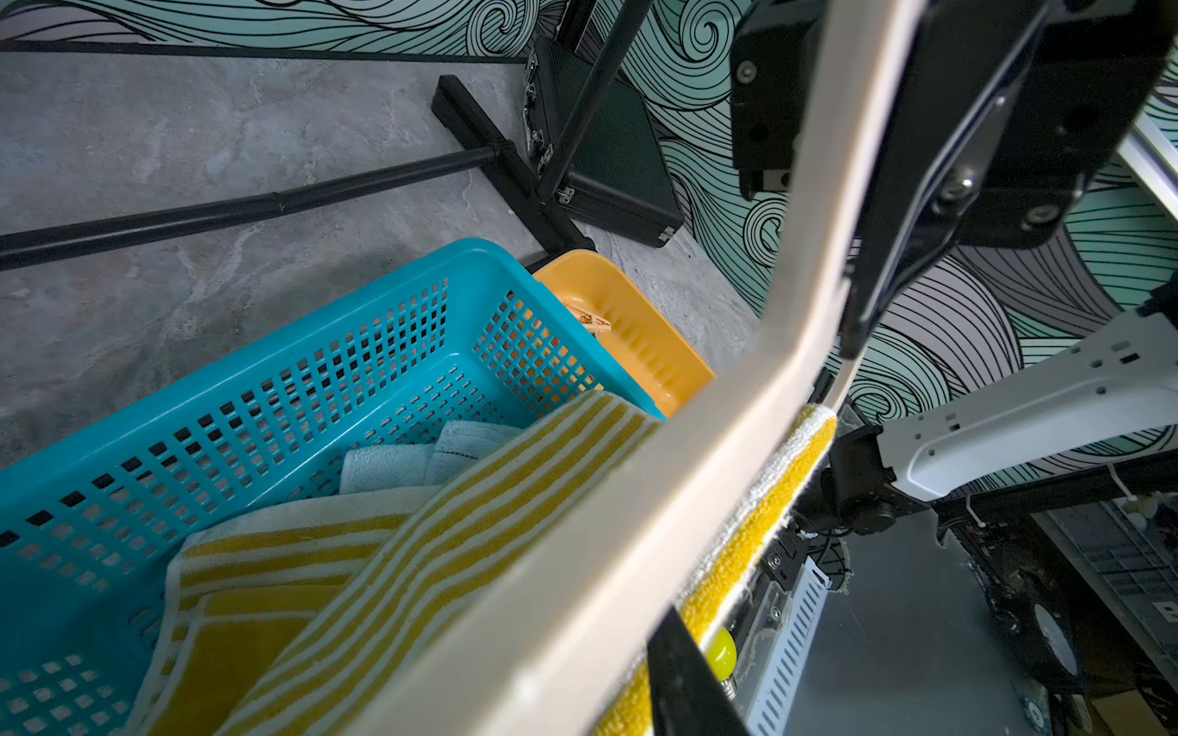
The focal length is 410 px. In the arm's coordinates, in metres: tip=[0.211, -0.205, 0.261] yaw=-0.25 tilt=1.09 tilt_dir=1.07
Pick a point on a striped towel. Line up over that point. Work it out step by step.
Striped towel: at (304, 543)
Going straight down, the gripper lands at: (420, 640)
Gap right in the picture ≈ -0.085 m
Gap up in the picture ≈ 0.049 m
Picture right, in the arm's axes = (cos(yaw), sin(yaw)) = (cos(-0.25), sin(-0.25)) = (0.969, -0.247)
Picture up, in the arm's axes = (-sin(yaw), cos(yaw)) = (0.247, 0.969)
Move = gap right × picture right + gap up × picture up = -0.085 × (0.969, -0.247) + 0.049 × (0.247, 0.969) = (-0.070, 0.068) m
Goal = tip + move = (0.211, -0.205) + (-0.070, 0.068) = (0.141, -0.137) m
Distance to move = √((-0.070)² + 0.068²) = 0.098 m
Lined up before moving (within 0.02 m)? 0.098 ≥ 0.02, so no
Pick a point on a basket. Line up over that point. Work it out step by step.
Basket: at (451, 341)
Going straight down, the gripper lands at: (420, 640)
Gap right in the picture ≈ -0.020 m (as if seen from straight overhead; perspective puts the point's pixel right of the landing spot)
Gap up in the picture ≈ 0.222 m
Picture right, in the arm's axes = (cos(yaw), sin(yaw)) = (cos(-0.25), sin(-0.25)) = (0.969, -0.247)
Picture up, in the arm's axes = (-sin(yaw), cos(yaw)) = (0.247, 0.969)
Move = gap right × picture right + gap up × picture up = -0.020 × (0.969, -0.247) + 0.222 × (0.247, 0.969) = (0.035, 0.220) m
Goal = tip + move = (0.211, -0.205) + (0.035, 0.220) = (0.246, 0.015) m
Distance to move = √(0.035² + 0.220²) = 0.223 m
Lined up before moving (within 0.02 m)? 0.223 ≥ 0.02, so no
